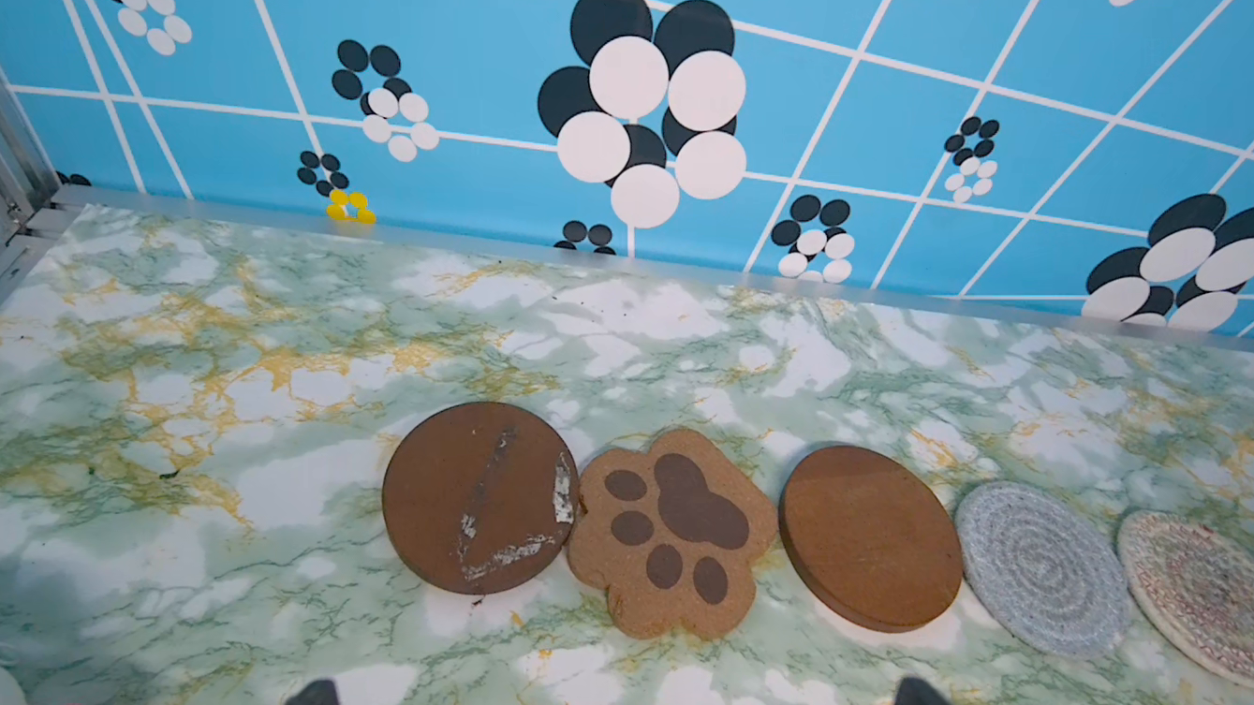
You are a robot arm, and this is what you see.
**Question:** In the camera view, does sliding the scratched brown disc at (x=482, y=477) toward the paw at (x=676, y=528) mean moving it right or left?
**Answer:** right

**Question:** If the scratched brown disc and the paw got mixed up and traded places, where would the paw sit relative to the scratched brown disc afterward, left or right?
**Answer:** left

